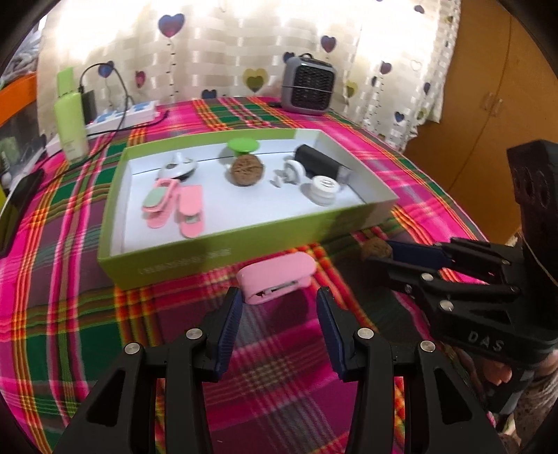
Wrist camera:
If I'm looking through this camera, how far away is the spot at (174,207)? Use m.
0.166
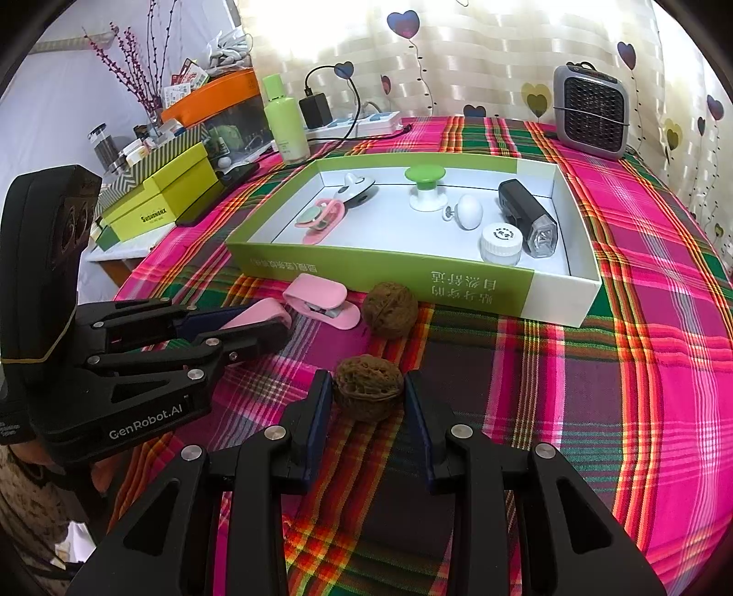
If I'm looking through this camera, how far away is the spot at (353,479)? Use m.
0.105
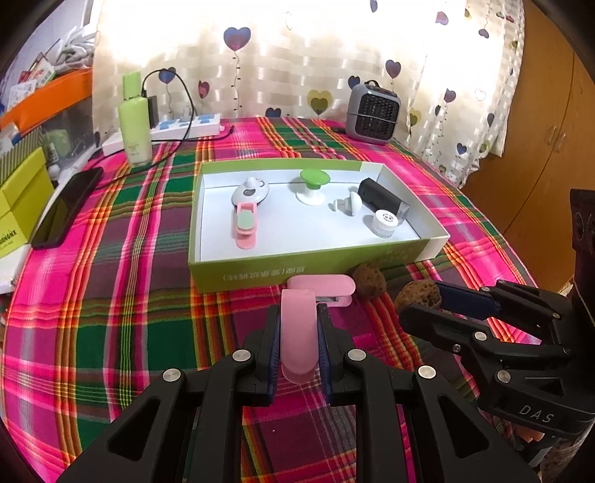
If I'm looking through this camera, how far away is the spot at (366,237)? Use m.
0.228
